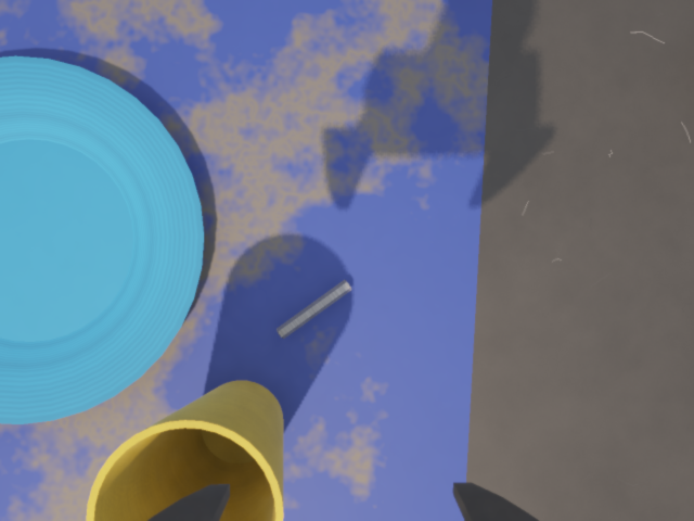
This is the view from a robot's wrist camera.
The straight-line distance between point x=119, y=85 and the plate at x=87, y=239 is 10.0 centimetres.
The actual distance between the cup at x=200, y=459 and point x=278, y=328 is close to 8.9 centimetres.
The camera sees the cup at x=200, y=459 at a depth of 25.5 centimetres.
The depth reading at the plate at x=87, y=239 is 26.7 centimetres.
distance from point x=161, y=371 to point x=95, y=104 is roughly 16.9 centimetres
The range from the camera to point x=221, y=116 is 27.5 centimetres.
